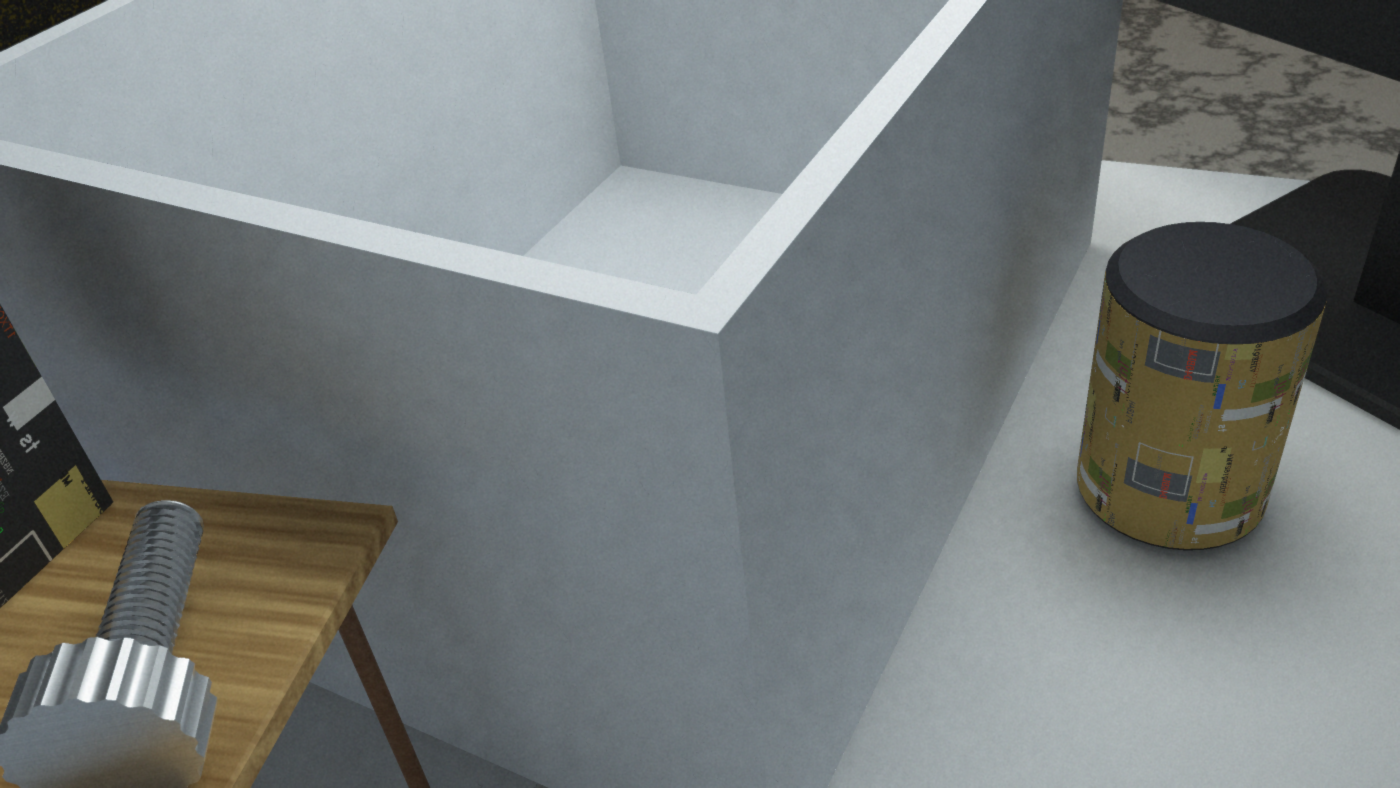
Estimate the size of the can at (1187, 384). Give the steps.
Physical size ≈ 12.6 cm
Edge pixels: (1143, 541), (1233, 224)
Apparent size = √((1233 − 1143)² + (541 − 224)²) = 330 px
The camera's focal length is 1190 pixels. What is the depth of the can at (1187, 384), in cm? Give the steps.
Depth = focal length × physical size / apparent size = 1190 × 12.6 / 330 = 45.4 cm
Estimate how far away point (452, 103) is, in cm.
59.4
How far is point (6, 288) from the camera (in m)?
0.377
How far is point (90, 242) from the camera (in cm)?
33.4
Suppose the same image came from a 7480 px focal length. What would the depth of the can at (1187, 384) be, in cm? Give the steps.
Depth = focal length × physical size / apparent size = 7480 × 12.6 / 330 = 285.6 cm
